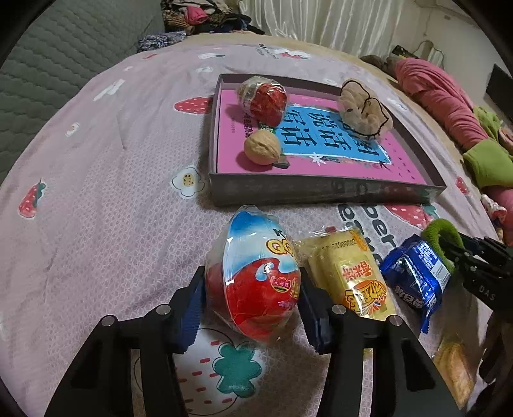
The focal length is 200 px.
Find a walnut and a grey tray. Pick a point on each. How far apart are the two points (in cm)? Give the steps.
Walnut: at (261, 148), depth: about 16.4 cm
Grey tray: at (320, 189), depth: about 15.7 cm
Offset in the image plane: about 6.2 cm
Depth offset = 16.4 - 15.7 = 0.7 cm
Straight-line distance = sqrt(offset in the image plane^2 + depth offset^2) = sqrt(6.2^2 + 0.7^2) = 6.2 cm
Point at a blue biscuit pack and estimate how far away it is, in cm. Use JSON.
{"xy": [416, 273], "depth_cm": 11.2}
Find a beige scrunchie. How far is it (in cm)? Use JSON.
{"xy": [365, 112], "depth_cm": 22.8}
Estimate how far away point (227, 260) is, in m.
0.09
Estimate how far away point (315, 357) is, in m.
0.10
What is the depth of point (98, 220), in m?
0.13
